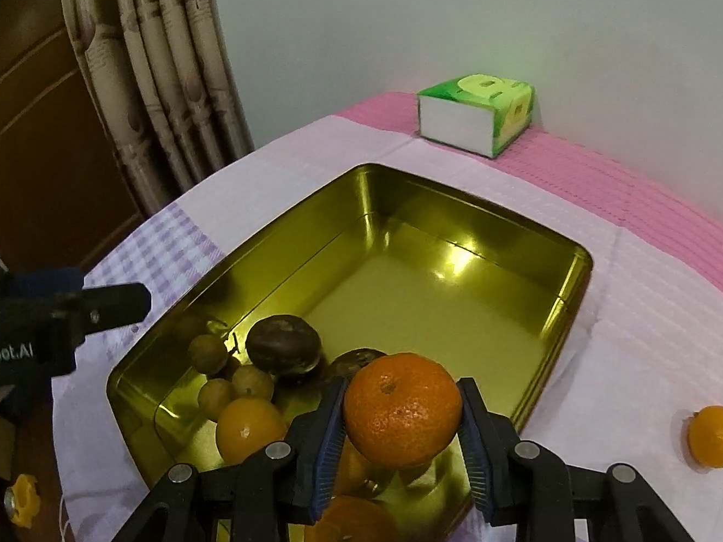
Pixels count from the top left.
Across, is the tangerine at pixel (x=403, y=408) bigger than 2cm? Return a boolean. true
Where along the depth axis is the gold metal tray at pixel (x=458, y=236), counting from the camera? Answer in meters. Its depth is about 0.23m.
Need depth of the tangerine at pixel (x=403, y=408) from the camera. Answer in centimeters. Around 10cm.
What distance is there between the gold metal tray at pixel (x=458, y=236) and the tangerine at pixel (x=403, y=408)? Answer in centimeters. Estimated: 16cm.
